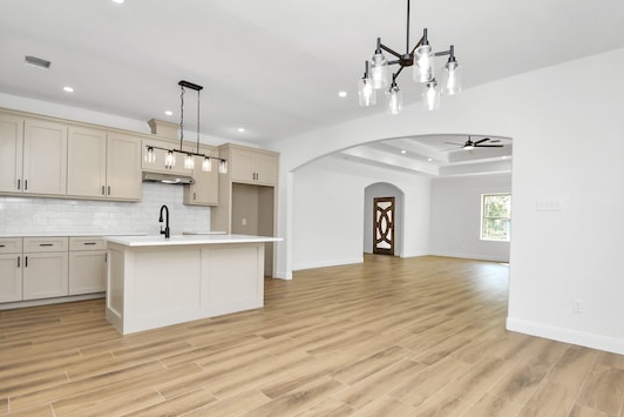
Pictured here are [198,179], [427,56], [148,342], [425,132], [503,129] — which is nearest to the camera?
[427,56]

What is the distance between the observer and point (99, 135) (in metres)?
5.12

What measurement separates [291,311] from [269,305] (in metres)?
0.43

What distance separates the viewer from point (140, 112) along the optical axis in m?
5.42

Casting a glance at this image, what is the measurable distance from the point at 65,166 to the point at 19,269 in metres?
1.46

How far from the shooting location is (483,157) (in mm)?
9294

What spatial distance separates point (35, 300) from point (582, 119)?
6.79 metres

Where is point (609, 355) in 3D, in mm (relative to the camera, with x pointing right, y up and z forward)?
(2732, -1348, 2925)

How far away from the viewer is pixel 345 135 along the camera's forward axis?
5.74 metres

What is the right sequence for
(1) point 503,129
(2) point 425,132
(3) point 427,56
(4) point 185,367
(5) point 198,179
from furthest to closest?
(5) point 198,179
(2) point 425,132
(1) point 503,129
(4) point 185,367
(3) point 427,56

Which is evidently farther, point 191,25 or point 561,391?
point 191,25

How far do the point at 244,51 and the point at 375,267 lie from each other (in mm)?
6522

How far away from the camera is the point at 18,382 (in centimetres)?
244

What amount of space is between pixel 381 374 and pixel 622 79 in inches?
137

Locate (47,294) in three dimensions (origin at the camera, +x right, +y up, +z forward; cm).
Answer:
(-351, -115, 459)

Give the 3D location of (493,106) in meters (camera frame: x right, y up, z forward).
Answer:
(2.13, 1.19, 3.90)

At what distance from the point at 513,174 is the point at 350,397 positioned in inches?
120

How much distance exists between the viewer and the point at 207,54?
355cm

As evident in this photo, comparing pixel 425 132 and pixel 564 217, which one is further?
pixel 425 132

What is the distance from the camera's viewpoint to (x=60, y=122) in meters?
4.83

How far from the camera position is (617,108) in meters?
3.08

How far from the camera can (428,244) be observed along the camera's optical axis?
11759mm

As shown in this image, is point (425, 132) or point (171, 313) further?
point (425, 132)
